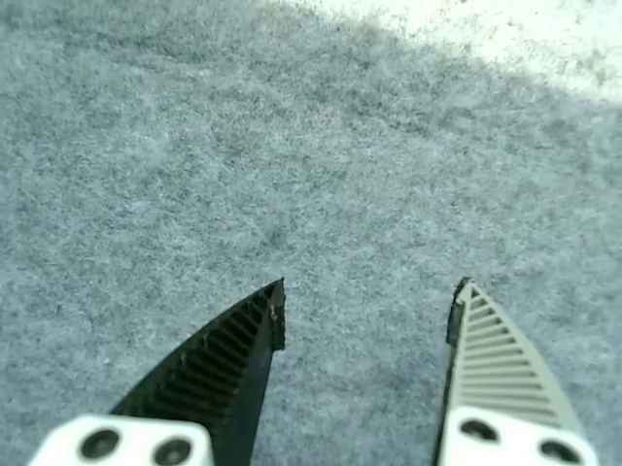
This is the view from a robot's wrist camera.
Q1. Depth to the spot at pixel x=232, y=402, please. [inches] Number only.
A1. 3.3

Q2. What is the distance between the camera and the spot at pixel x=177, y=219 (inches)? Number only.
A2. 5.9

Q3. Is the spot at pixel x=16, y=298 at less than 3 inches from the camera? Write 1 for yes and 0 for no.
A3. 0

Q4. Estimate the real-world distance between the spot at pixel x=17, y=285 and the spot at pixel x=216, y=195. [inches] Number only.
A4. 3.0

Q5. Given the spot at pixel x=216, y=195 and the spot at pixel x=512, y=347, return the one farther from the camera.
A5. spot at pixel x=216, y=195

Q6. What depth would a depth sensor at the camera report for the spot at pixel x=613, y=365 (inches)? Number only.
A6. 5.8

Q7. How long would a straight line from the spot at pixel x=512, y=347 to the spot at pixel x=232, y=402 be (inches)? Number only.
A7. 2.5

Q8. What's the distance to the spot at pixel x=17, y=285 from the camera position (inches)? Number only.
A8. 6.0

